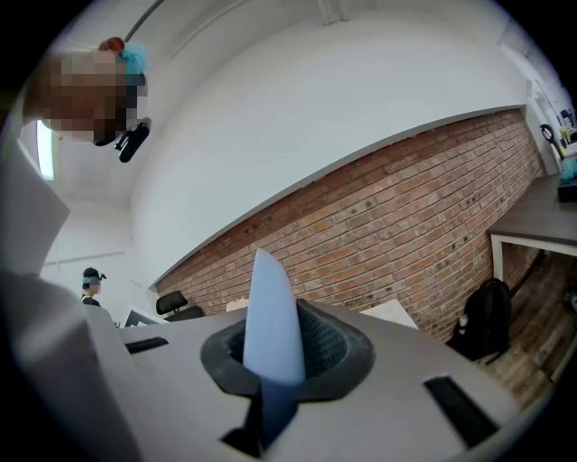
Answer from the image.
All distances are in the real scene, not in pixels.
The segment joining the point at (215, 273) and the point at (371, 226) has a length of 49 inches.
Looking through the camera, the point at (344, 187) is about 28 inches away.
Between the point at (371, 226) and the point at (169, 163), the one that comes first in depth is the point at (371, 226).
The point at (215, 273) is at a depth of 43 inches.
Between the point at (344, 187) and the point at (373, 226), the distance is 10 inches.
Depth-wise, the point at (191, 305) exceeds the point at (308, 226) by 20 inches.
